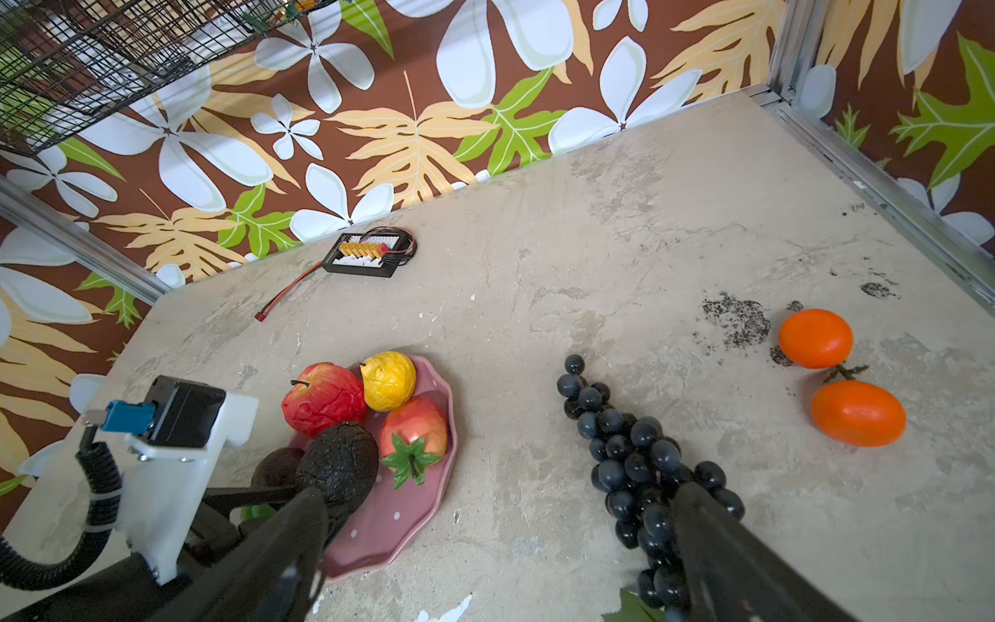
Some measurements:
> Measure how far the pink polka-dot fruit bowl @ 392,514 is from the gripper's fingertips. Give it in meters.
~0.260 meters
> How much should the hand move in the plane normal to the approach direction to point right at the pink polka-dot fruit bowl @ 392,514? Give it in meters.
left 0.093 meters, down 0.200 meters
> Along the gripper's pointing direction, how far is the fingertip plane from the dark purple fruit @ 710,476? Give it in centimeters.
~9.3 centimeters
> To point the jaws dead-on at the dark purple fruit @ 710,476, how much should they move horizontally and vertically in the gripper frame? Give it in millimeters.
right 135 millimeters, down 99 millimeters
